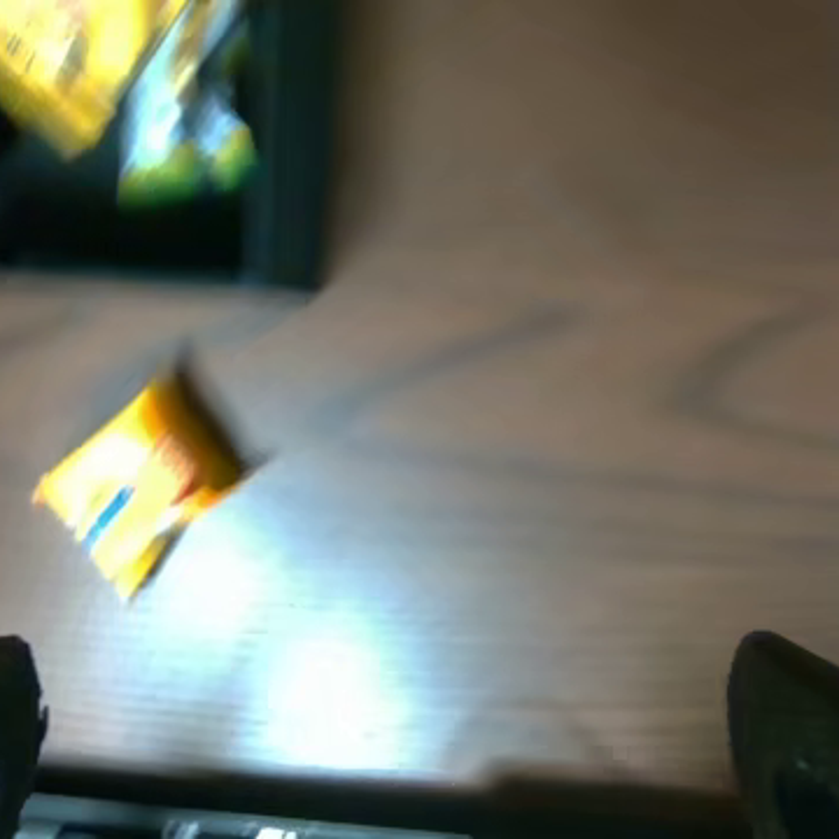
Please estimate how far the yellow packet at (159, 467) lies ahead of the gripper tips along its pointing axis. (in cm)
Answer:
17.7
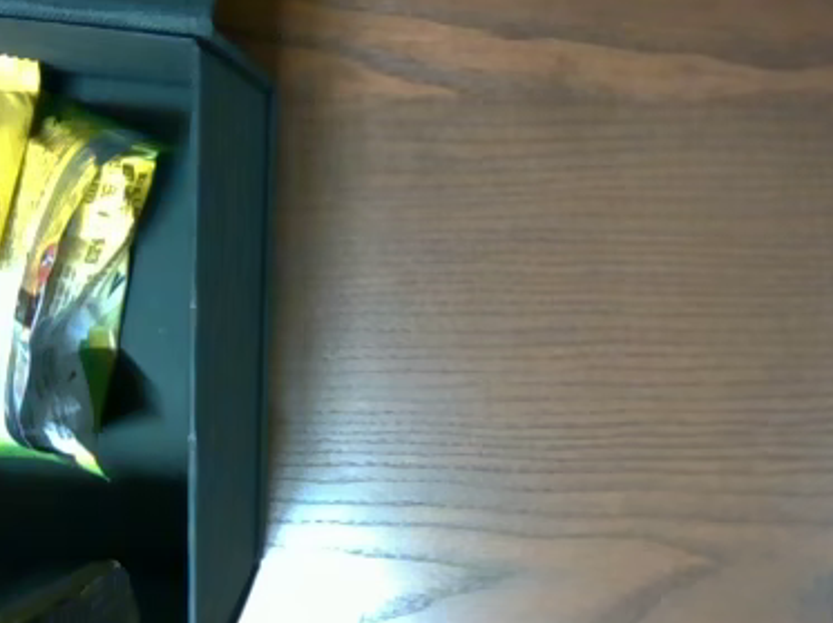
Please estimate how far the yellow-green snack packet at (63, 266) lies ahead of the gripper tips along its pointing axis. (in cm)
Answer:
13.9
